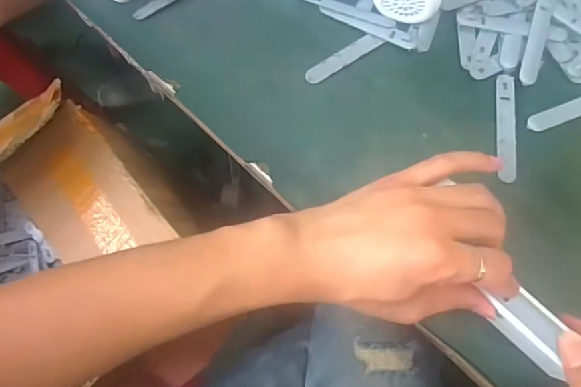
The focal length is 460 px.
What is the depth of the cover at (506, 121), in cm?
39.0
